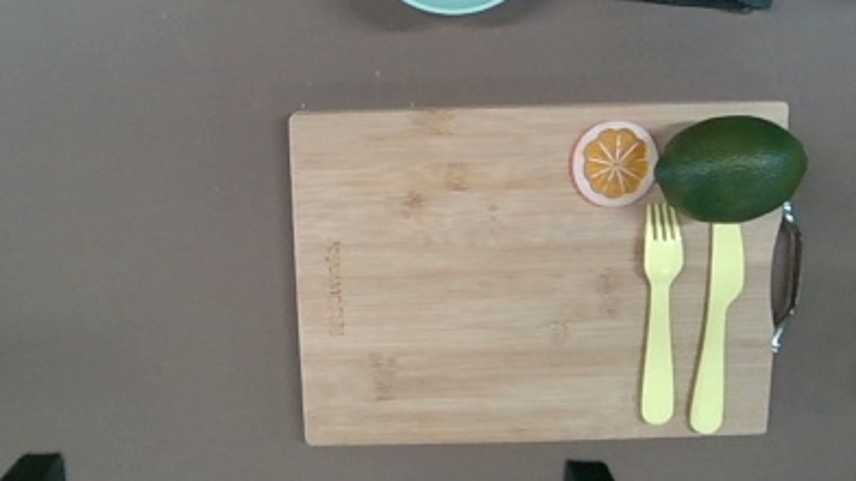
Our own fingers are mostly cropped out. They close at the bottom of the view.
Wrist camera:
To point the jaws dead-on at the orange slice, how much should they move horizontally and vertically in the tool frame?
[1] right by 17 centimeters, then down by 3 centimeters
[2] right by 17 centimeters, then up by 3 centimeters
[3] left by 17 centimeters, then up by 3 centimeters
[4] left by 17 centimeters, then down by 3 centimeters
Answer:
[2] right by 17 centimeters, then up by 3 centimeters
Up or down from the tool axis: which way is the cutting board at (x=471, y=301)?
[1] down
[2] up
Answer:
[1] down
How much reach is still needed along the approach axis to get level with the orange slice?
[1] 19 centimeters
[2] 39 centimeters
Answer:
[2] 39 centimeters
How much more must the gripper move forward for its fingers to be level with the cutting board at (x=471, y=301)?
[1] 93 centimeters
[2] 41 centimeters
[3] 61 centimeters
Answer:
[2] 41 centimeters
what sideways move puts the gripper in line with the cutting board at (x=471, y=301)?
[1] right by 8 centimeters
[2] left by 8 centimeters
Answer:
[1] right by 8 centimeters
